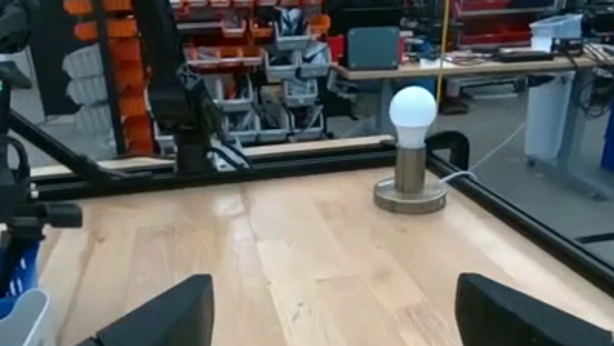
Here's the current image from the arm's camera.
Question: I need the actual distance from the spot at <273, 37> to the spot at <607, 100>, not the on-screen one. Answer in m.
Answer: 2.208 metres

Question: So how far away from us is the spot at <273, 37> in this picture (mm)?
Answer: 2317 millimetres

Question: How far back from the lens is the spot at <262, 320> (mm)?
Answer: 440 millimetres

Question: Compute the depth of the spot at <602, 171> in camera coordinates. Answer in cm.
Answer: 326.4 centimetres

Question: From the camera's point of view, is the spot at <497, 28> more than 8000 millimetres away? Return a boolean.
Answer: false

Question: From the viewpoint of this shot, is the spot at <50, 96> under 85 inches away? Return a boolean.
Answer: false

